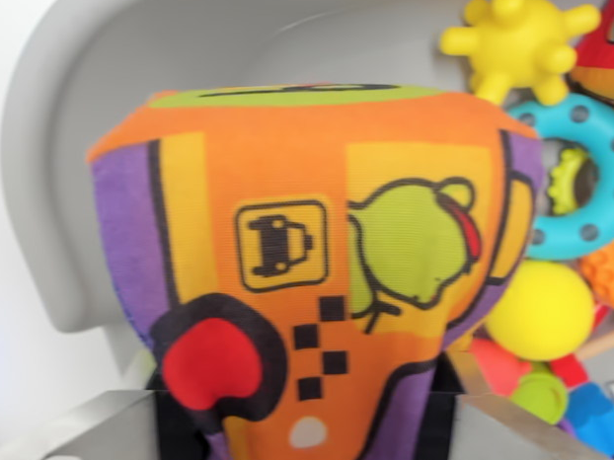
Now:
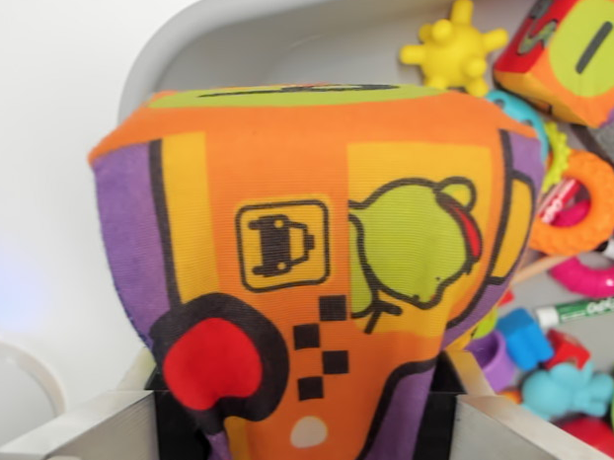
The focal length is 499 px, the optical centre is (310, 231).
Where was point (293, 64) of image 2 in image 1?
[286, 55]
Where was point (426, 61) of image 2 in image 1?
[480, 51]
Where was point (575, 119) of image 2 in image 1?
out of view
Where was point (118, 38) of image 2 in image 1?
[41, 18]
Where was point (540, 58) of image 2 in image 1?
out of view
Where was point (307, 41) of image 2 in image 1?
[306, 23]
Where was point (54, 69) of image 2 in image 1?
out of view
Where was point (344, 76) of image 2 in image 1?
[357, 72]
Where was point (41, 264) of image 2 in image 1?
out of view
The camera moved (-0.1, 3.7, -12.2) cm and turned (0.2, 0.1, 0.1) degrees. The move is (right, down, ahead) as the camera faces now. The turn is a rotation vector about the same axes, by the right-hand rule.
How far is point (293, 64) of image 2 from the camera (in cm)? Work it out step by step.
Match in image 1: (286, 55)
Lens distortion: small
With the camera's turn undone = (286, 55) rotated by (-0.2, -0.1, -0.1) degrees = (285, 57)
Disparity in x = 285 − 293 = -8 px, too small to triangulate
Depth by eye ≈ 41.6 cm
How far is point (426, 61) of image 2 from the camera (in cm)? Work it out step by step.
Match in image 1: (480, 51)
Lens distortion: small
With the camera's turn undone = (480, 51) rotated by (-0.2, -0.1, -0.1) degrees = (479, 53)
Disparity in x = 479 − 426 = 53 px
Pixels from centre = 479 − 310 = 169 px
Depth = (focal length × move right − pixels from centre × move ahead) / disparity = (499 × (-0.1) − 169 × (-12.2)) / 53 = (-49.9 − (-2061.8)) / 53 = 2011.9 / 53 = 38.0 cm
